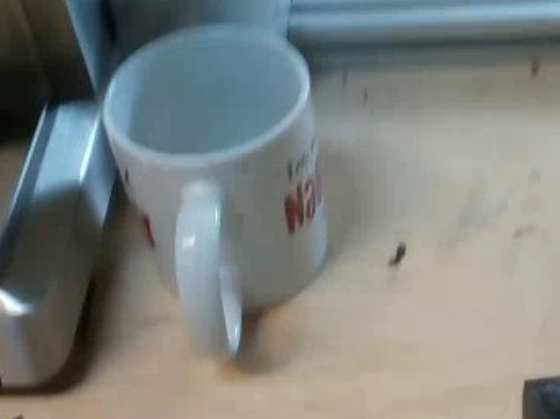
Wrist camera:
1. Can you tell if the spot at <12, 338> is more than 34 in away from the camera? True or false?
false
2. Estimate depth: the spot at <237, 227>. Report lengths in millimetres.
386 mm
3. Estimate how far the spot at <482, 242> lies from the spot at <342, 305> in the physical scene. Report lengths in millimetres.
71 mm
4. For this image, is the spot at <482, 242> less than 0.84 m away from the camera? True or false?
true
